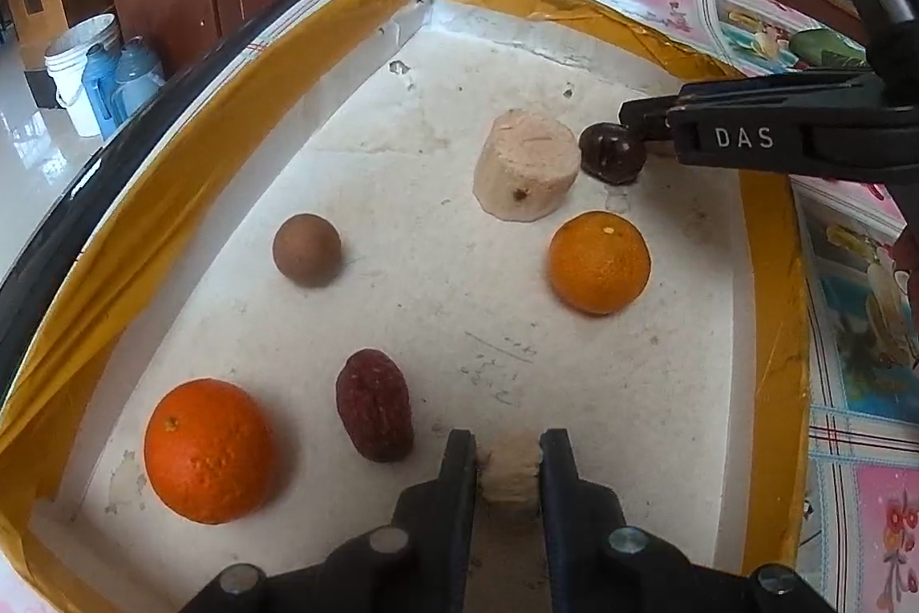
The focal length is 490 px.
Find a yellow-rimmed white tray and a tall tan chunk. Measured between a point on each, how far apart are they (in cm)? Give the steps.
Yellow-rimmed white tray: at (770, 263), depth ≈ 15.4 cm
Tall tan chunk: at (527, 164), depth ≈ 15.7 cm
Gap across the image ≈ 9.1 cm
Depth gap = 15.7 - 15.4 = 0.3 cm
Total distance = √(gap across the image² + depth gap²) = √(9.1² + 0.3²) = 9.1 cm
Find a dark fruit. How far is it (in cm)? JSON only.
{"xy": [613, 152], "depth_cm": 18.4}
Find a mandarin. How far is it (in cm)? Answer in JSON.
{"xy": [599, 263], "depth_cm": 14.1}
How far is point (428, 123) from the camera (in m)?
0.197
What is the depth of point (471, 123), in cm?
20.2
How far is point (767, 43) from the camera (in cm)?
36.2
